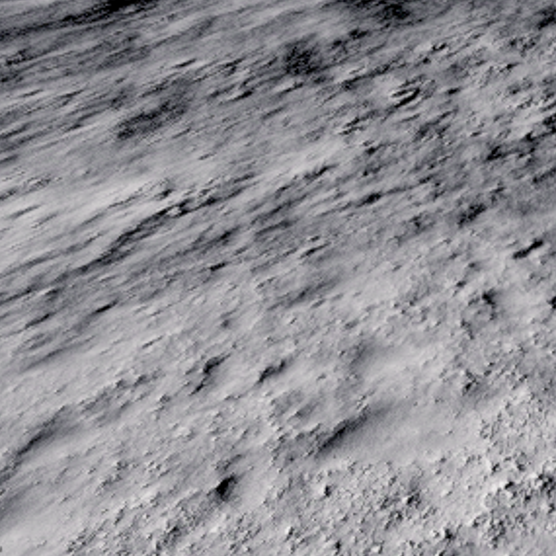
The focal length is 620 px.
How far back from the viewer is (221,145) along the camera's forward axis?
2218cm

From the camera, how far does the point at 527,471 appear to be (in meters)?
5.24

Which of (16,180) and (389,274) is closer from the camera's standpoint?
(389,274)

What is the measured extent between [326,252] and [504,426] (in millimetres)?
6729

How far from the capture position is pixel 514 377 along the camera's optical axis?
22.2ft

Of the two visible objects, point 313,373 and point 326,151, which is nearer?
point 313,373

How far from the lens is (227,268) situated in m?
12.7

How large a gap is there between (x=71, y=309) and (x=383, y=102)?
14285 millimetres

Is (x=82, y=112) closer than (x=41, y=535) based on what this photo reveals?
No

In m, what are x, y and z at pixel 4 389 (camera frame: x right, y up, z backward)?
(-3.90, -1.72, -9.89)

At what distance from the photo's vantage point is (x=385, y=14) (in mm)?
35335

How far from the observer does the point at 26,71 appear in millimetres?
40779

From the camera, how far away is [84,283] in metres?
13.7

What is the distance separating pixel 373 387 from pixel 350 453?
1.28 m

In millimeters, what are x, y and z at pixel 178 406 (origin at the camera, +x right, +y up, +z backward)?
(-1207, -1667, -8086)

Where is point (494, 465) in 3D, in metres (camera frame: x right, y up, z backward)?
(2.04, -1.76, -5.44)

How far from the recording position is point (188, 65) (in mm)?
34326

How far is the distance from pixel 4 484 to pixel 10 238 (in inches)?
459

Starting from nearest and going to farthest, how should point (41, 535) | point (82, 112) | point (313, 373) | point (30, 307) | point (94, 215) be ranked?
point (41, 535) < point (313, 373) < point (30, 307) < point (94, 215) < point (82, 112)

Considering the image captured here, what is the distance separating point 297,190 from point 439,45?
50.3 ft

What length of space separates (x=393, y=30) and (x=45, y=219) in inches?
813

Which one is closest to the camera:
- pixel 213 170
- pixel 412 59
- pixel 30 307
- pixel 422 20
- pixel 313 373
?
pixel 313 373

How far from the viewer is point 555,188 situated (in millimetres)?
12954
